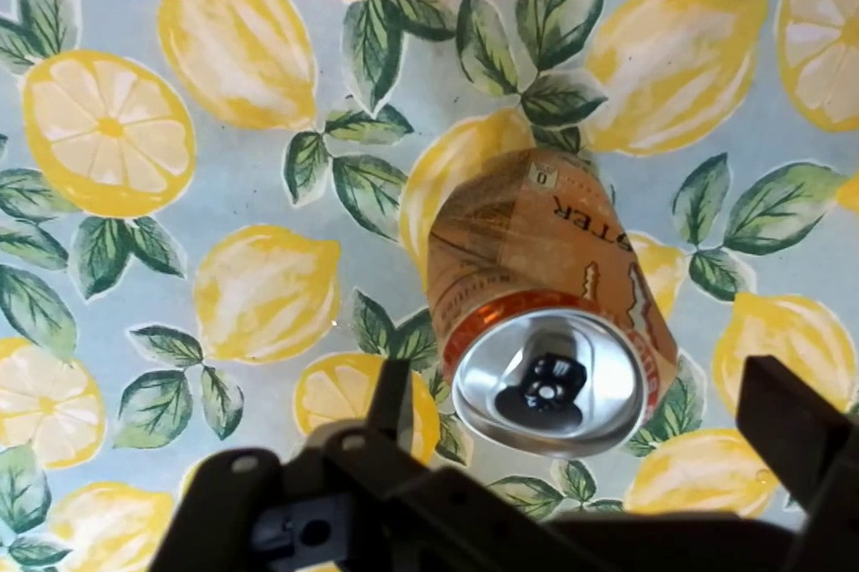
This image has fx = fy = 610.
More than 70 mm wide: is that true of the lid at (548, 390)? nope
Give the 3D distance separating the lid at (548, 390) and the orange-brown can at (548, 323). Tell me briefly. The distance separating the lid at (548, 390) and the orange-brown can at (548, 323) is roughly 19 mm.
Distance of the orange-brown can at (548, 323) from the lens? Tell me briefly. The camera is separated from the orange-brown can at (548, 323) by 158 mm.
